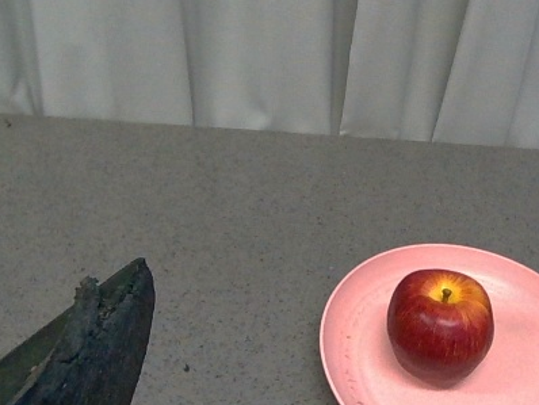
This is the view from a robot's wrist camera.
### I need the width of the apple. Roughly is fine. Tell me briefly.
74 mm, roughly.

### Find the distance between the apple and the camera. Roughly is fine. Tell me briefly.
Close to 375 mm.

